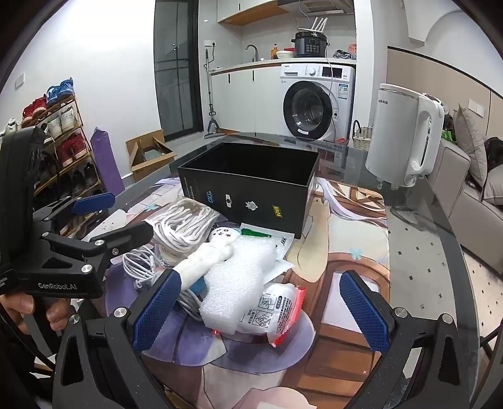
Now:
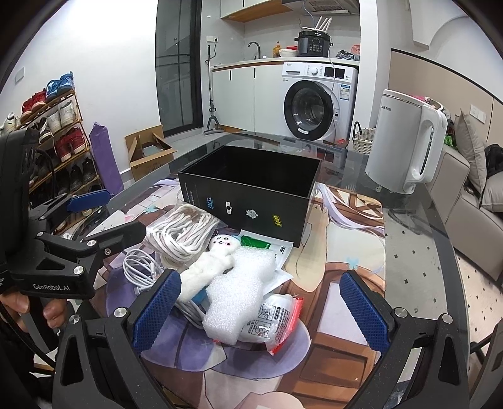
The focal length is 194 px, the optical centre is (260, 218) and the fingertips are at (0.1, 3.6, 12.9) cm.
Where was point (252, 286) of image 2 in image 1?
[251, 272]
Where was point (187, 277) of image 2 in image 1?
[185, 266]
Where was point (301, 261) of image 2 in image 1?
[303, 252]
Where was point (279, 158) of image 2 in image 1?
[278, 152]
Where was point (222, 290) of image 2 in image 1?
[221, 276]
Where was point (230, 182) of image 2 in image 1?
[229, 174]
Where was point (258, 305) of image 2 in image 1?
[258, 292]
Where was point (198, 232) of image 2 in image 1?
[198, 224]
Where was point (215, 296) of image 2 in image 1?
[213, 283]
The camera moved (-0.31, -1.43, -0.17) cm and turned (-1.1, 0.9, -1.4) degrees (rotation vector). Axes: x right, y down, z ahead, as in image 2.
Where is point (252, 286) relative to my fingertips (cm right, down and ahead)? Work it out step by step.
Match in image 1: (251, 272)
Lens distortion: too large to triangulate
Estimated depth ~ 13.9 cm
Right of the camera ~ -0.7 cm
Down from the camera ~ 5.2 cm
Offset = (right, down, depth) - fingertips = (-0.7, 5.2, 13.9) - (0.1, 3.6, 12.9) = (-0.8, 1.6, 1.0) cm
Is that point where the fingertips would close? maybe
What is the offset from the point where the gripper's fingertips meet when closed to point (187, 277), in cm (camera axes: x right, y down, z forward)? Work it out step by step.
Match in image 1: (185, 266)
Lens distortion: too large to triangulate
Estimated depth ~ 14.4 cm
Right of the camera ~ -6.0 cm
Down from the camera ~ 4.8 cm
Offset = (right, down, depth) - fingertips = (-6.0, 4.8, 14.4) - (0.1, 3.6, 12.9) = (-6.1, 1.2, 1.5) cm
Is that point where the fingertips would close? no
